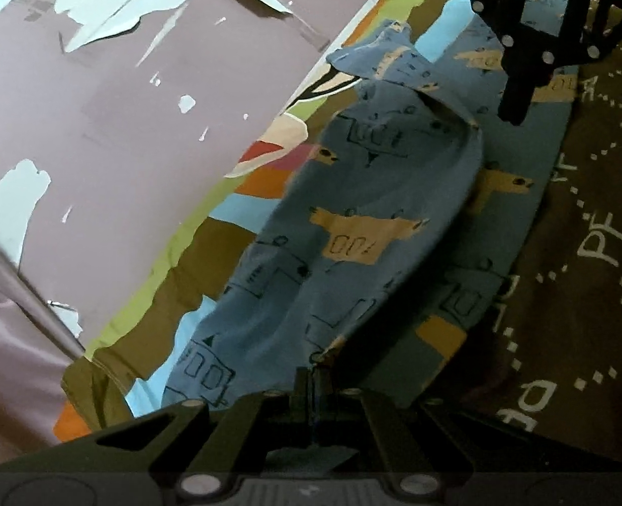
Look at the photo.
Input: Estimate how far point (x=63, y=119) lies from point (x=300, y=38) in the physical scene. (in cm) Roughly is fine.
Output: Around 43 centimeters.
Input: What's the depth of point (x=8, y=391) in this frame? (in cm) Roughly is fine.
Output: Around 32 centimeters.
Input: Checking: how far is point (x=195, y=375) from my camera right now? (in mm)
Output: Around 245 millimeters.
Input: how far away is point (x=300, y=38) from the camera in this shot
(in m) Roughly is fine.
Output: Around 0.60 meters.
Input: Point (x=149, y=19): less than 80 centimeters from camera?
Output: Yes.
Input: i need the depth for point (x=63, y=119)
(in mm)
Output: Around 372 millimeters.
